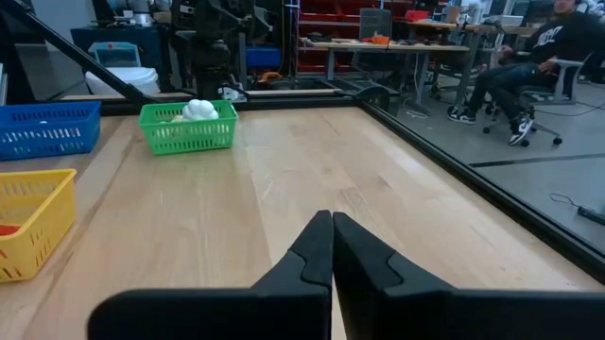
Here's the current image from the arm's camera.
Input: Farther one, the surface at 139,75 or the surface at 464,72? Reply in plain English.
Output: The surface at 464,72 lies farther out.
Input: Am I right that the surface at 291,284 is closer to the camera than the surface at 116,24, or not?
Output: yes
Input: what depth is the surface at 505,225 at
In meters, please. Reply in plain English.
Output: Maybe 0.37 m.
